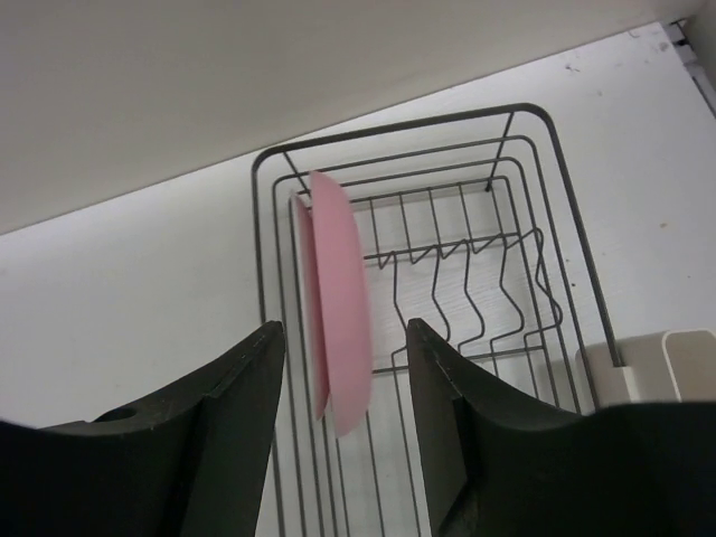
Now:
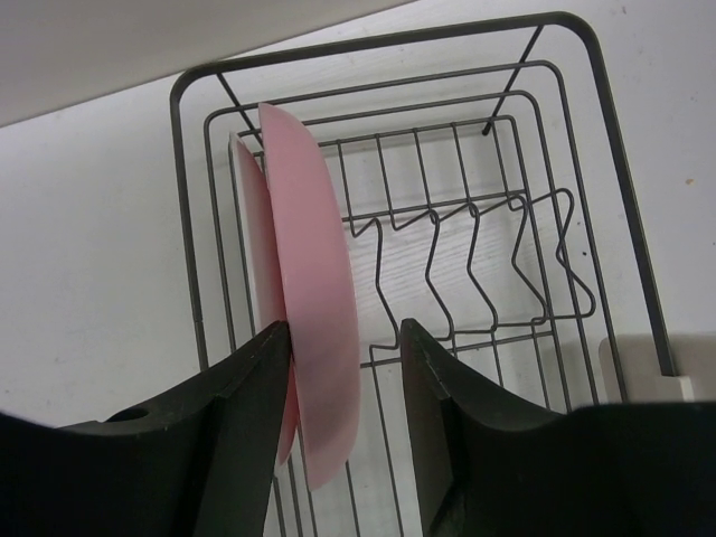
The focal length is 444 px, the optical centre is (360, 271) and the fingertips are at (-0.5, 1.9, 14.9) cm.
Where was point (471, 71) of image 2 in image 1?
[469, 143]
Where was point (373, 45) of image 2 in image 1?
[396, 129]
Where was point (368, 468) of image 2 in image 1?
[390, 460]
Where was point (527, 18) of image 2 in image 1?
[501, 108]
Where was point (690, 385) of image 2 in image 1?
[632, 372]
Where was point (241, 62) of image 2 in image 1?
[300, 143]
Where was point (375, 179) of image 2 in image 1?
[398, 227]
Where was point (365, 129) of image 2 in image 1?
[390, 188]
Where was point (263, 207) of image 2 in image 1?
[311, 247]
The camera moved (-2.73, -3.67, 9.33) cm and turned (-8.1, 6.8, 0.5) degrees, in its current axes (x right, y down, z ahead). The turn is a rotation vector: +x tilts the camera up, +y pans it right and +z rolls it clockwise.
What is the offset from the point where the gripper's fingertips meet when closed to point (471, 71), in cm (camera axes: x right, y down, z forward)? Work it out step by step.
In image 1: (469, 143)
Lens distortion: small
With the camera's turn undone = (469, 143) rotated by (8.1, -6.8, -0.5) degrees = (417, 75)
Shift in x = 417 - 471 = -54 px
Pixels from centre = 417 - 360 = 57 px
Depth = (focal length * move right - pixels from centre * move ahead) / shift = (444 * (-2.73) - 57 * 9.33) / (-54) = (-1212.12 - 531.81) / (-54) = -1743.93 / (-54) = 32.3 cm
Right of the camera ~ 8.2 cm
Down from the camera ~ -14.7 cm
From the fingertips = (right, down, depth) - fingertips = (8.2, -14.7, 32.3) - (-0.5, 1.9, 14.9) = (8.7, -16.6, 17.4) cm
Between the fingers? no
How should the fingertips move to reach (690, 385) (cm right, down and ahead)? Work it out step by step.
In image 1: (632, 372)
Lens distortion: small
With the camera's turn undone = (632, 372) rotated by (8.1, -6.8, -0.5) degrees = (560, 302)
Shift in x = 560 - 690 = -130 px
Pixels from centre = 560 - 360 = 200 px
Depth = (focal length * move right - pixels from centre * move ahead) / shift = (444 * (-2.73) - 200 * 9.33) / (-130) = (-1212.12 - 1866) / (-130) = -3078.12 / (-130) = 23.7 cm
Right of the camera ~ 17.9 cm
Down from the camera ~ 6.2 cm
From the fingertips = (right, down, depth) - fingertips = (17.9, 6.2, 23.7) - (-0.5, 1.9, 14.9) = (18.4, 4.3, 8.8) cm
Between the fingers? no
